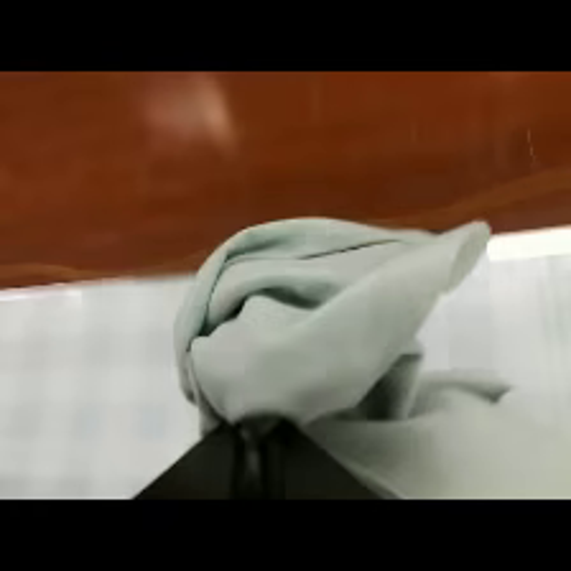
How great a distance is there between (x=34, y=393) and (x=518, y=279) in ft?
1.653

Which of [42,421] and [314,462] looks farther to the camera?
[42,421]

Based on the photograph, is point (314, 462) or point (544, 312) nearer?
point (314, 462)

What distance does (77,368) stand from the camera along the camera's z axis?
0.629 metres

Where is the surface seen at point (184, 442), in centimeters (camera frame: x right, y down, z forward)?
(-6.1, 12.1, 56.4)

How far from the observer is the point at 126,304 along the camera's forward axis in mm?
637

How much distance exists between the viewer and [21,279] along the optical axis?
0.703 meters

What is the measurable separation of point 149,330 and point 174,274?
0.228 ft

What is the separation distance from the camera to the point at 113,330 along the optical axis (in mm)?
632

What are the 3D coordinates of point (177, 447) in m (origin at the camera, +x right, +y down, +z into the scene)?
(-0.068, 0.126, 0.565)

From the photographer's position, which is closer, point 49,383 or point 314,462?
point 314,462

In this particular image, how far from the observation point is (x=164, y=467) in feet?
1.841

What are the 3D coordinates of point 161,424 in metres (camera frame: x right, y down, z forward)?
(-0.085, 0.106, 0.578)

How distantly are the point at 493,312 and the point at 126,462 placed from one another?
1.231 ft

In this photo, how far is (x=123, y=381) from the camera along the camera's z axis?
0.606m

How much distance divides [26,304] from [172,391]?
227 mm

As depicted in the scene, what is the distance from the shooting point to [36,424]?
0.622 metres

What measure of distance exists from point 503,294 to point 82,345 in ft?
1.408

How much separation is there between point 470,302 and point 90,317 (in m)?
0.394

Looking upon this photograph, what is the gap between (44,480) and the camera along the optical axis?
595 millimetres

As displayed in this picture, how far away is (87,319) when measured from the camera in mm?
647
